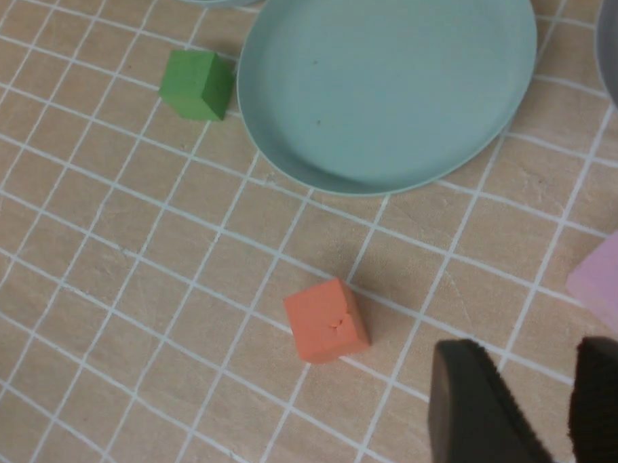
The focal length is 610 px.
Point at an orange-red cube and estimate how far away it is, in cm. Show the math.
Pixel: (328, 329)
Edge pixels: (313, 287), (337, 357)
Apparent size = sqrt((337 - 313)**2 + (357 - 287)**2) = 74 px
True size ~ 4.1 cm
Distance = focal length * true size / apparent size = 610 * 4.1 / 74 = 33.8 cm
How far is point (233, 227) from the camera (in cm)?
40.6
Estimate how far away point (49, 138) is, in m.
0.484
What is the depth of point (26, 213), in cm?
47.0
